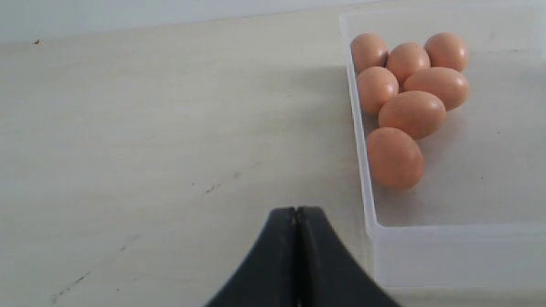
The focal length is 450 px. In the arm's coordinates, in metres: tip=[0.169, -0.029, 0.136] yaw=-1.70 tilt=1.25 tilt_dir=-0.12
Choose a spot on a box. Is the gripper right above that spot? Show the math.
Box: at (476, 232)
Going straight down, the gripper lands: below the image
Gap right in the image ≈ 0.094 m
Gap up in the image ≈ 0.076 m
Image right, in the arm's axes = (cos(yaw), sin(yaw)) = (cos(-1.70), sin(-1.70)) = (-0.129, -0.992)
Image up, in the arm's axes = (-sin(yaw), cos(yaw)) = (0.992, -0.129)
Move = gap right × image right + gap up × image up = 0.094 × (-0.129, -0.992) + 0.076 × (0.992, -0.129) = (0.063, -0.103) m
Goal = tip + move = (0.169, -0.029) + (0.063, -0.103) = (0.232, -0.132) m
Distance to move = √(0.063² + (-0.103)²) = 0.121 m
Lined up (within 0.02 m)? 0.121 ≥ 0.02, so no
